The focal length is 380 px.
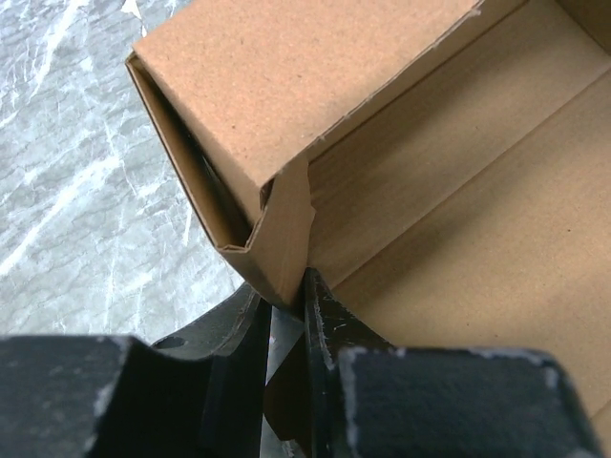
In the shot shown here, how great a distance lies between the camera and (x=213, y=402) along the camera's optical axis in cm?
6.2

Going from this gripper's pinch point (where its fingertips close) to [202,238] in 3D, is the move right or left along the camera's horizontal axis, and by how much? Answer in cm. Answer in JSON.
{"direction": "left", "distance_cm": 4.0}

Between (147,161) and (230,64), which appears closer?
(230,64)

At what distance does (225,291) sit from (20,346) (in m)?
0.127

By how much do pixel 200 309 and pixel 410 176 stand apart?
4.22 inches

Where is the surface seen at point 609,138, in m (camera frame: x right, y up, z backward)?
(0.132, 0.040, -0.160)

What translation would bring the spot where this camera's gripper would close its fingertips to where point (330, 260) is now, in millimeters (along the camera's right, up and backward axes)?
(17, 6, -8)

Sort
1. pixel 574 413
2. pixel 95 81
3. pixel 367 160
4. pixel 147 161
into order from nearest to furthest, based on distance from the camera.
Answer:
pixel 574 413 < pixel 367 160 < pixel 147 161 < pixel 95 81

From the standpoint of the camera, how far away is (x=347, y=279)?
6.08 inches

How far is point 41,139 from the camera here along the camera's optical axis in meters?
0.201

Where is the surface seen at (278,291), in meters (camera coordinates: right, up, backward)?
(-0.007, -0.017, -0.107)

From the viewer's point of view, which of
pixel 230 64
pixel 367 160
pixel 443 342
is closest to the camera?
pixel 230 64

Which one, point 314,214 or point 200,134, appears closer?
point 200,134

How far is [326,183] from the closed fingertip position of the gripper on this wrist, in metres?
0.046

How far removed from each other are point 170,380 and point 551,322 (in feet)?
0.483

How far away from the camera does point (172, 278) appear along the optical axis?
0.165m

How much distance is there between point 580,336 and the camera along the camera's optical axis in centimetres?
13.8

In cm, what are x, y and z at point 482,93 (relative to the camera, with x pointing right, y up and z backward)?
(8.2, 6.4, -17.1)

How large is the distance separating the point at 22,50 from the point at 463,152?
10.37 inches

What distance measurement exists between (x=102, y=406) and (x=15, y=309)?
17.7 cm

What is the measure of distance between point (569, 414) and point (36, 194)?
22.8cm

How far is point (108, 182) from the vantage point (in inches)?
7.35

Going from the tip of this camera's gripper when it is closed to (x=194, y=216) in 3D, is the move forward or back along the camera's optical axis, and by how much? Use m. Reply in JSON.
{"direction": "forward", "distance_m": 0.025}

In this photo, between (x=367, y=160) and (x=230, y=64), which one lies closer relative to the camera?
(x=230, y=64)

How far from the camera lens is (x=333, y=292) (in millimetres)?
153

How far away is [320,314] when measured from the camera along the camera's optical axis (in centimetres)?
9.6

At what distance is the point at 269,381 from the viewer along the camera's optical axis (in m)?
0.145
